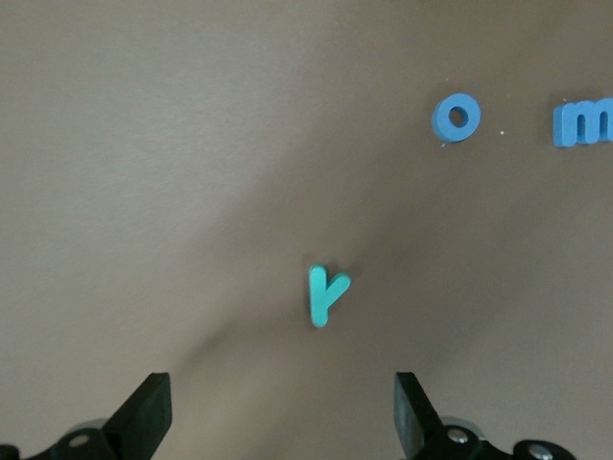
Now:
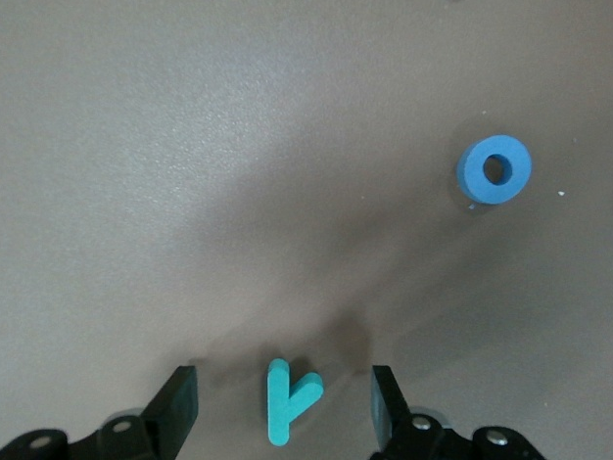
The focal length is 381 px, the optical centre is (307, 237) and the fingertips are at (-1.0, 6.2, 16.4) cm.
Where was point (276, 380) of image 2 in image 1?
[315, 278]
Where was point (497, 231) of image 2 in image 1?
[462, 161]
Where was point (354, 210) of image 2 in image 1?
[364, 152]
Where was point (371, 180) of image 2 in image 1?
[374, 130]
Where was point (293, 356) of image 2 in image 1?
[327, 261]
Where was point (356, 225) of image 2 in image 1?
[366, 163]
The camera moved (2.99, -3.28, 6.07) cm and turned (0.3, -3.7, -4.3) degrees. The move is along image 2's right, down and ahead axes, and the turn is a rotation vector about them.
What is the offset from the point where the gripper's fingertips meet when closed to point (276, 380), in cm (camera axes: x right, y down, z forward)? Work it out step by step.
Match in image 1: (315, 278)
Lens distortion: small
Corrected for the turn = (315, 278) rotated by (-0.3, 3.7, 4.3) degrees = (336, 282)
Disparity in y = 282 - 380 = -98 px
Pixels from centre = 282 - 237 = 45 px
Depth = (focal length * move down - pixels from centre * move ahead) / disparity = (381 * (-3.28) - 45 * 6.07) / (-98) = (-1249.68 - 273.15) / (-98) = -1522.83 / (-98) = 15.5 cm
Right of the camera = (x - centre x) * depth / focal length = (276 - 307) * 15.5 / 381 = -1.3 cm
Down from the camera = (y - centre y) * depth / focal length = (380 - 237) * 15.5 / 381 = 5.8 cm
Offset = (right, down, depth) - fingertips = (-1.3, 5.8, 15.5) - (-1.0, 6.2, 16.4) = (-0.3, -0.4, -0.9) cm
Between the fingers? yes
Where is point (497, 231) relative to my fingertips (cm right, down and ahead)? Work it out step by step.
Match in image 1: (462, 161)
Lens distortion: small
Corrected for the turn = (462, 161) rotated by (-0.3, 3.7, 4.3) degrees = (497, 174)
Disparity in y = 174 - 231 = -57 px
Pixels from centre = 174 - 237 = -63 px
Depth = (focal length * move down - pixels from centre * move ahead) / disparity = (381 * (-3.28) - (-63) * 6.07) / (-57) = (-1249.68 - (-382.41)) / (-57) = -867.27 / (-57) = 15.2 cm
Right of the camera = (x - centre x) * depth / focal length = (497 - 307) * 15.2 / 381 = 7.6 cm
Down from the camera = (y - centre y) * depth / focal length = (231 - 237) * 15.2 / 381 = -0.2 cm
Offset = (right, down, depth) - fingertips = (7.6, -0.2, 15.2) - (-1.0, 6.2, 16.4) = (8.6, -6.4, -1.2) cm
Between the fingers? no
